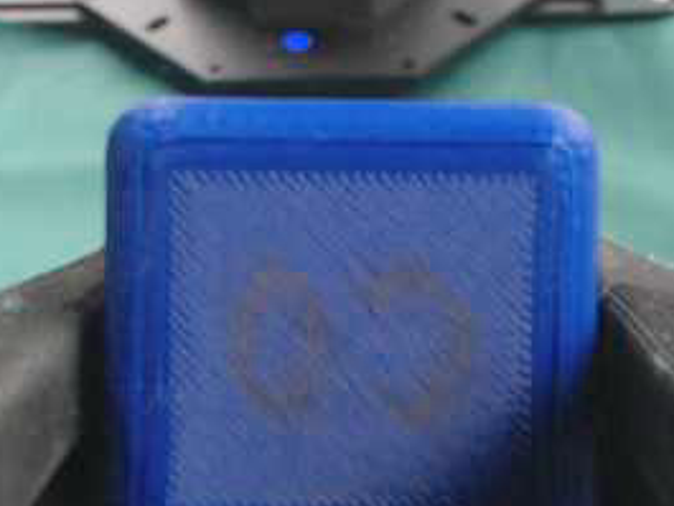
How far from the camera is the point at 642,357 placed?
0.431 ft

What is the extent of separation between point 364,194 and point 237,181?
0.036 feet

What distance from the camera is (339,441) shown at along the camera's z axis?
0.461 ft

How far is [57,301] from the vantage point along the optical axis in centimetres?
14.1

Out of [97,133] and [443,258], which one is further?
[97,133]

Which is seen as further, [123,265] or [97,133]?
[97,133]

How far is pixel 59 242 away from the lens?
1.970 feet

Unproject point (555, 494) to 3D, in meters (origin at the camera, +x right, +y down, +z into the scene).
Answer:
(0.019, 0.021, 0.140)

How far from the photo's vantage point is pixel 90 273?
0.503 ft

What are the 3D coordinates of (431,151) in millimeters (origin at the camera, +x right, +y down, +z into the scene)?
(8, -9, 139)

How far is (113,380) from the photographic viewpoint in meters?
0.142

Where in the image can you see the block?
(349, 336)

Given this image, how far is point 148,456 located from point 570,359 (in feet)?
0.123

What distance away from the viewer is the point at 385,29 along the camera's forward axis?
0.655 metres

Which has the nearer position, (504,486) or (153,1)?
(504,486)

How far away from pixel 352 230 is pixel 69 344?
26 mm

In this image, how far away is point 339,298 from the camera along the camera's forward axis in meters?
0.140

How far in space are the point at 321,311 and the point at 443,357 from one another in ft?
0.037
